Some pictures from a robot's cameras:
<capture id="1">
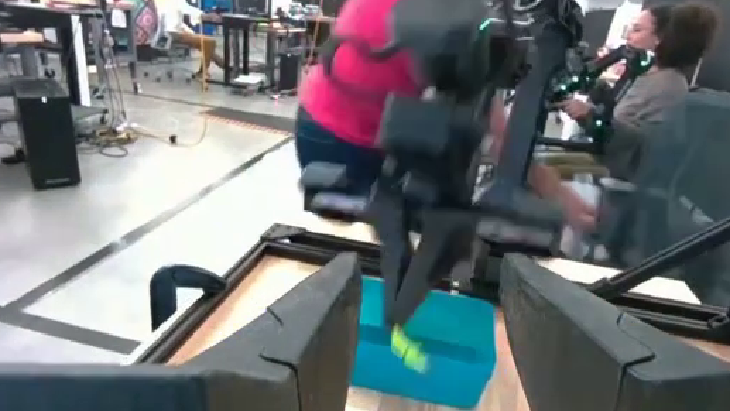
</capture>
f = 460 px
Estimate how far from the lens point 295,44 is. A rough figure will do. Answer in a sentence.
Point 295,44 sits about 573 cm away.

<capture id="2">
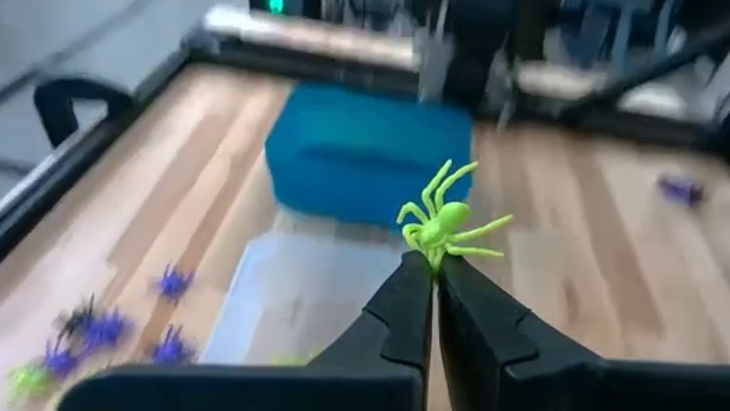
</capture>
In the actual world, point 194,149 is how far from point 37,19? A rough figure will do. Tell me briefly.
About 275 cm, straight-line.

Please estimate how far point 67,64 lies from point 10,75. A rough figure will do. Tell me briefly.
About 22 cm apart.

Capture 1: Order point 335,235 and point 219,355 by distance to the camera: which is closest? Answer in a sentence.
It looks like point 219,355 is nearer.

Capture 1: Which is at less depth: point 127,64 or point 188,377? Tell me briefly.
Point 188,377, I think.

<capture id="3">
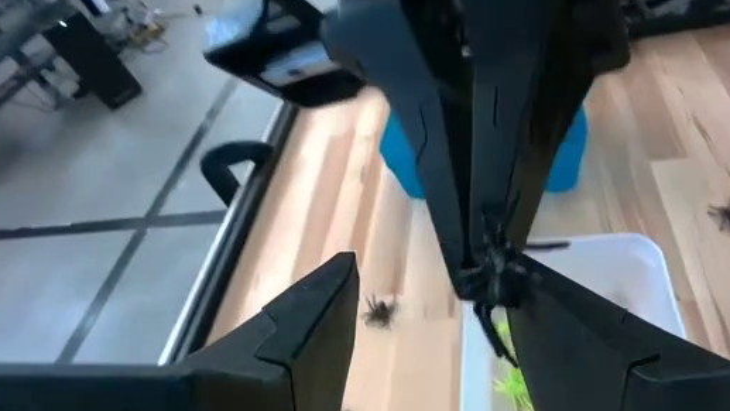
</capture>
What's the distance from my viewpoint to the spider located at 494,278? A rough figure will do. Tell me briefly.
Looks like 10 cm.

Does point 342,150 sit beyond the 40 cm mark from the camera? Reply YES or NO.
YES.

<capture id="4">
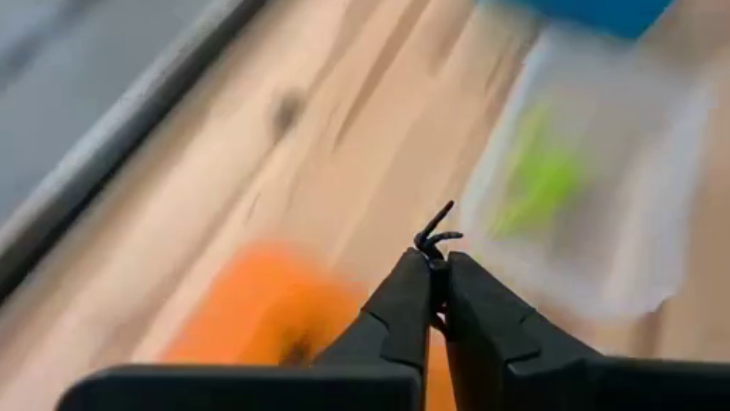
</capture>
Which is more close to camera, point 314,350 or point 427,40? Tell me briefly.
point 314,350

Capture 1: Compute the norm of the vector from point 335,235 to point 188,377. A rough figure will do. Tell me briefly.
Approximately 78 cm.

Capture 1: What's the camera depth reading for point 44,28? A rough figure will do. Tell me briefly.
373 cm or so.

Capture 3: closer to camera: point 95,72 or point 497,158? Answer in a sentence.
Point 497,158 is closer to the camera.

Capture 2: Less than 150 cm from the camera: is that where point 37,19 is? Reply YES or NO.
NO.

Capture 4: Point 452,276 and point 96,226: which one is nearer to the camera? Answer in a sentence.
Point 452,276 is the nearer one.

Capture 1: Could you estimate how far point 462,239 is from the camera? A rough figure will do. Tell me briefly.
Roughly 30 cm.

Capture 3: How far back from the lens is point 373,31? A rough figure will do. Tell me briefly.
Roughly 12 cm from the viewpoint.

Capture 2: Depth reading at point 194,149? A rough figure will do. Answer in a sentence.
The camera is 49 cm from point 194,149.

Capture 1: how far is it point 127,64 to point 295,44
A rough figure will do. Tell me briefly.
Around 196 cm, point to point.

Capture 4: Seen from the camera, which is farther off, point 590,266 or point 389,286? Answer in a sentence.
Point 590,266 is more distant.

